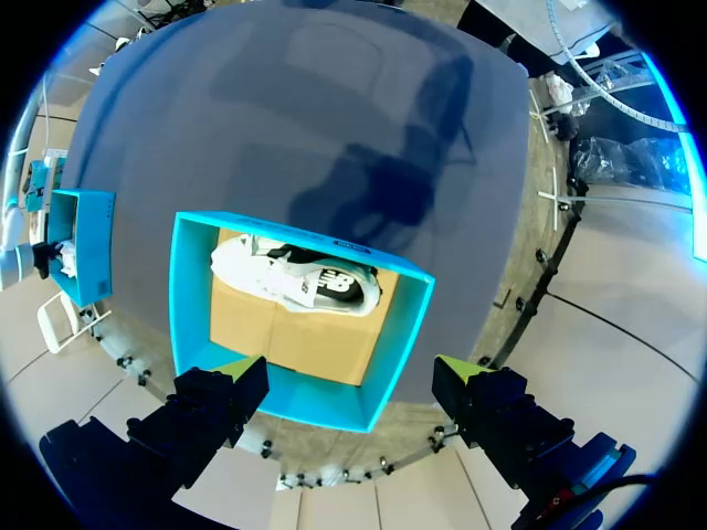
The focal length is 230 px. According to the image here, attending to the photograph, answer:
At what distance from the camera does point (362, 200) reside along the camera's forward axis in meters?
0.401

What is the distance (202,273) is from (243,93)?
14.84 inches

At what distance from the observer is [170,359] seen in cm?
131.7

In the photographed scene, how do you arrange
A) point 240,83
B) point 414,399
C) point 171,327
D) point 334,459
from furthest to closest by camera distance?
point 334,459 → point 414,399 → point 240,83 → point 171,327

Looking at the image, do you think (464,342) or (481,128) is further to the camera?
(464,342)

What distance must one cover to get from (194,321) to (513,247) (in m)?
1.606

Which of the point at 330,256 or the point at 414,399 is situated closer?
the point at 330,256

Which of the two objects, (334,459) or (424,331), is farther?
(334,459)

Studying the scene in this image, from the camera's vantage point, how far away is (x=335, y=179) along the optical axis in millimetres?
392

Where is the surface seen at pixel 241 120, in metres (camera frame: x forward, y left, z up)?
(0.356, 0.219, 0.297)

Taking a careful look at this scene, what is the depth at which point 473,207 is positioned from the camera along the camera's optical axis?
16.11 inches

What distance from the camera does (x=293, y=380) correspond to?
1.425 ft

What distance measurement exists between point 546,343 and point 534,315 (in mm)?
236

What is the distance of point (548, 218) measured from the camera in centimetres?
119.4

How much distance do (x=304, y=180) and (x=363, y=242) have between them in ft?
0.510

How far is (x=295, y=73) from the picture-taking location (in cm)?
33.8

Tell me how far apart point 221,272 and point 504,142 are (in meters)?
0.624

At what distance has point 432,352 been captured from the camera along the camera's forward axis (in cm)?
47.2

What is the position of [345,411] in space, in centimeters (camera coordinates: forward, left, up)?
(38.7, 1.2, -26.7)

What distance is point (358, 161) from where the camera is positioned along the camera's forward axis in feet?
1.267

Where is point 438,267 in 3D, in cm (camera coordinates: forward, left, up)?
(43.2, -16.7, 0.5)

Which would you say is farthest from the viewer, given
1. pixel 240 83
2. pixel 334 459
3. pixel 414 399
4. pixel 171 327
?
pixel 334 459
